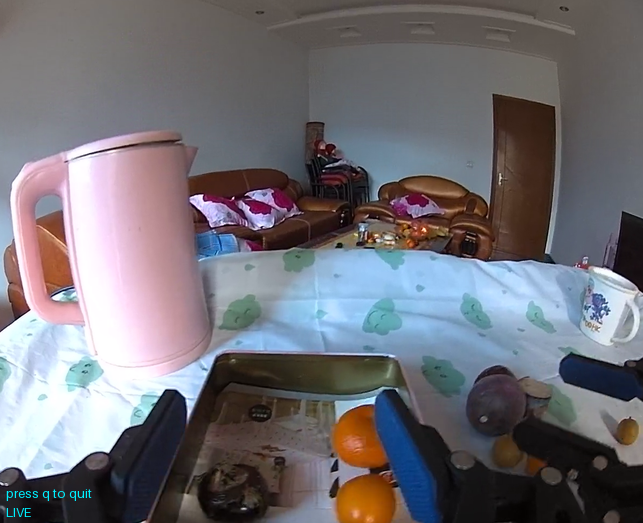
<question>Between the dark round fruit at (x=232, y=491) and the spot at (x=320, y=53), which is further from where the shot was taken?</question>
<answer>spot at (x=320, y=53)</answer>
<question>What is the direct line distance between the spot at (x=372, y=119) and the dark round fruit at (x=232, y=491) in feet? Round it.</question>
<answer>15</answer>
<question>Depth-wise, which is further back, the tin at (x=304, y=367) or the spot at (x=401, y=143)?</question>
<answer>spot at (x=401, y=143)</answer>
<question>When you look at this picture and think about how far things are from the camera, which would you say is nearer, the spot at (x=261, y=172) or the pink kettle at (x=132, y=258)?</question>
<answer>pink kettle at (x=132, y=258)</answer>
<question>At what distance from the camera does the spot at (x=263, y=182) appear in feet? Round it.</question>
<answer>11</answer>
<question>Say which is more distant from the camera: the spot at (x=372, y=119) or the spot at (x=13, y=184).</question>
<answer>spot at (x=372, y=119)</answer>
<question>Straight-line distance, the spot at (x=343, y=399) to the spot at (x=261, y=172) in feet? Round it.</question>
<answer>11</answer>
